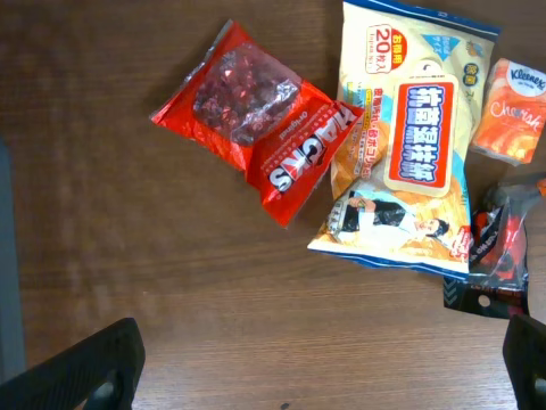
If this image were spun half a turn, would the gripper appear left of the orange tissue pack?
Answer:
No.
After a pan to centre the orange tissue pack that stops halfway, on which side of centre does the orange tissue pack remain, right or left?
Answer:
Right.
Would the horizontal pixel coordinate of the centre be smaller than that of the yellow snack bag at (408, 148)?
Answer:
Yes.
After a horizontal flip of this photo, the gripper would be on which side of the dark red-and-black packet at (497, 246): right or left?
Answer:
Right.
